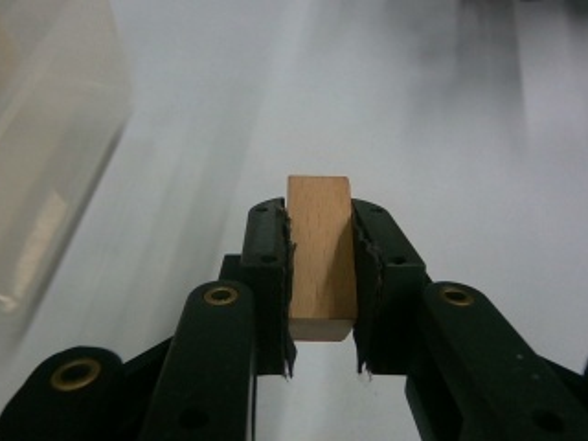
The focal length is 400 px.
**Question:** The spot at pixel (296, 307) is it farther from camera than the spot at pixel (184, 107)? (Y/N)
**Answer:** N

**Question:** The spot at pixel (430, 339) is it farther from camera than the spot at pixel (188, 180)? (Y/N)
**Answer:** N

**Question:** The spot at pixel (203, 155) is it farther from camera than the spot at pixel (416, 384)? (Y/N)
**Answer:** Y

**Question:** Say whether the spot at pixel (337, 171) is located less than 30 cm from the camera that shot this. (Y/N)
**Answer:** Y

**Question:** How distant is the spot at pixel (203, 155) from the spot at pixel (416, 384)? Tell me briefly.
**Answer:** Between the spot at pixel (416, 384) and the spot at pixel (203, 155), the distance is 15.7 cm.

